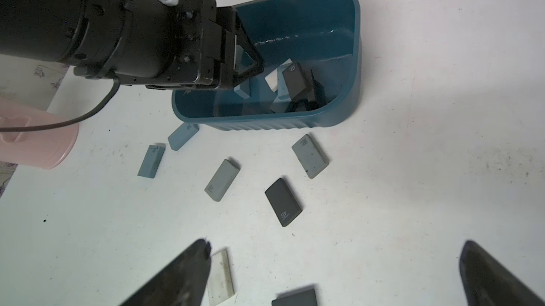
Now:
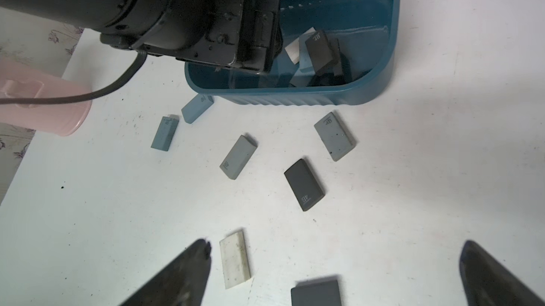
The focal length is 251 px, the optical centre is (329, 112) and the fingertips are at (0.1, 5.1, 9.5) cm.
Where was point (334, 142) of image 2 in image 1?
[309, 161]
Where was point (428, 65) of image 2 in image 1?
[389, 89]
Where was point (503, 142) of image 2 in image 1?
[453, 153]
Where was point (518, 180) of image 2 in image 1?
[466, 186]
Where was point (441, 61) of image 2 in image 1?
[400, 85]
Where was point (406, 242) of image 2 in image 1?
[374, 248]
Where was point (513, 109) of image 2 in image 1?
[459, 125]
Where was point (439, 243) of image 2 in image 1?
[402, 246]
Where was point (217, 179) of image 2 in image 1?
[202, 202]
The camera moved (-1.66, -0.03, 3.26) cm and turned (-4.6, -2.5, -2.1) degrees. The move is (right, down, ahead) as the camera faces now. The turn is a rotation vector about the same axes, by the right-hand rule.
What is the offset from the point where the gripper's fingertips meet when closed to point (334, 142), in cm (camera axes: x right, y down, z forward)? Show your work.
Match in image 1: (309, 161)
Lens distortion: small
With the camera's turn undone = (309, 161) rotated by (4.6, 2.5, 2.1) degrees = (319, 140)
Disparity in x = 319 − 334 = -15 px
Pixels from centre = 319 − 329 = -10 px
Depth = (focal length × move right − pixels from centre × move ahead) / disparity = (251 × (-1.66) − (-10) × 3.26) / (-15) = (-416.66 − (-32.6)) / (-15) = -384.06 / (-15) = 25.6 cm
Right of the camera ≈ 0.4 cm
Down from the camera ≈ 2.9 cm
From the fingertips = (right, down, depth) − fingertips = (0.4, 2.9, 25.6) − (0.1, 5.1, 9.5) = (0.3, -2.2, 16.1) cm
Would the fingertips close on that exact spot? no
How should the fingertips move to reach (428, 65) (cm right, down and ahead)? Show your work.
Match in image 1: (389, 89)
Lens distortion: small
With the camera's turn undone = (389, 89) rotated by (4.6, 2.5, 2.1) degrees = (403, 71)
Disparity in x = 403 − 428 = -25 px
Pixels from centre = 403 − 329 = 74 px
Depth = (focal length × move right − pixels from centre × move ahead) / disparity = (251 × (-1.66) − 74 × 3.26) / (-25) = (-416.66 − 241.24) / (-25) = -657.9 / (-25) = 26.3 cm
Right of the camera ≈ 10.3 cm
Down from the camera ≈ -4.6 cm
From the fingertips = (right, down, depth) − fingertips = (10.3, -4.6, 26.3) − (0.1, 5.1, 9.5) = (10.2, -9.7, 16.8) cm
Would the fingertips close on that exact spot? no
